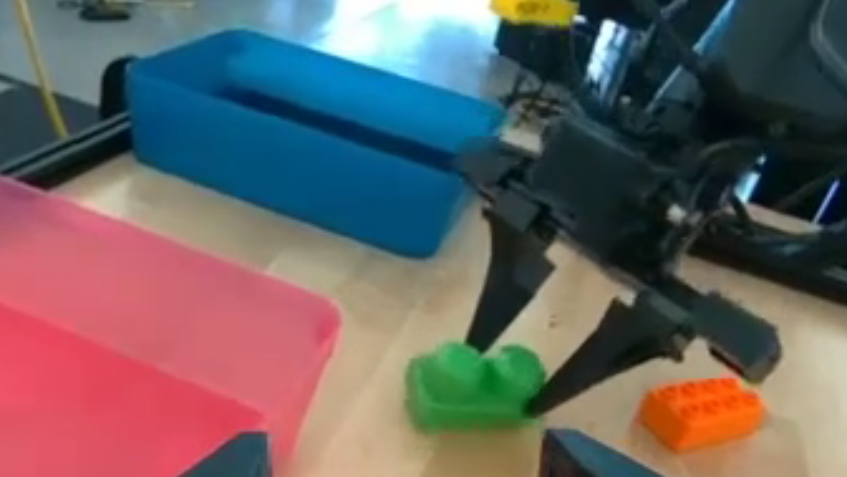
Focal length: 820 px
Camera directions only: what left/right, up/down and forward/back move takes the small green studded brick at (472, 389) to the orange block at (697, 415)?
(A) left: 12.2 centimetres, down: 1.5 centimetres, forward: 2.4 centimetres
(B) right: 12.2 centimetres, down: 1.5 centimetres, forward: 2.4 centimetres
(B)
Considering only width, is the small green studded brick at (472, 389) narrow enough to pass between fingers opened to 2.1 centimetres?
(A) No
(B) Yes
(A)
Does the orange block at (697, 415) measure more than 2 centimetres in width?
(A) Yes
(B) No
(A)
